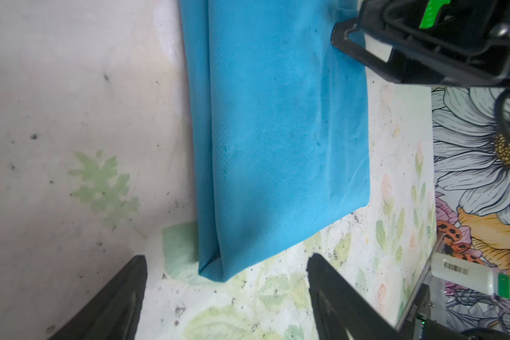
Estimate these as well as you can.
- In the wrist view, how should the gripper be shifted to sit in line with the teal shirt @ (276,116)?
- Right 3.0cm / up 4.9cm.
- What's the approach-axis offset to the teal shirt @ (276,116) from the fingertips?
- Roughly 5.7cm.
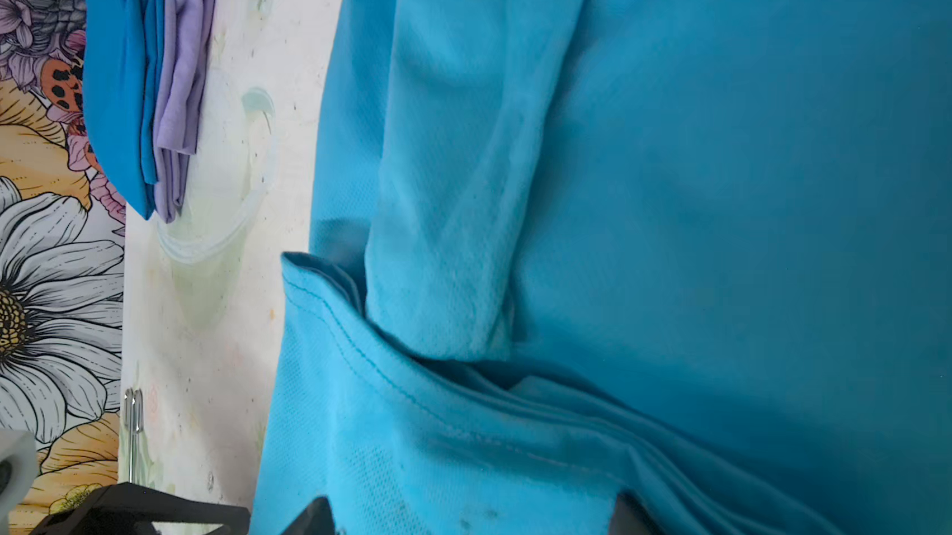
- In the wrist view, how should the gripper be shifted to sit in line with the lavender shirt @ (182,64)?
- Left 21.5cm / up 11.0cm.
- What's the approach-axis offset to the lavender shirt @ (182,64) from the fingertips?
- Roughly 27.0cm.
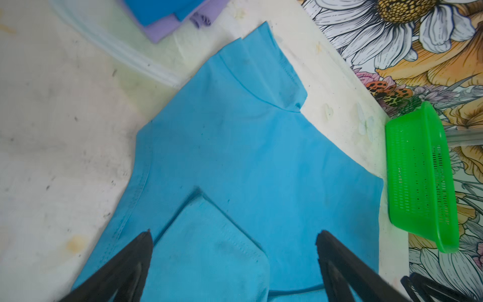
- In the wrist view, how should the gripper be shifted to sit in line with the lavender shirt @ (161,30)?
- Left 7.6cm / up 10.9cm.
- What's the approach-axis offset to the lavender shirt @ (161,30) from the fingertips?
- Roughly 15.2cm.
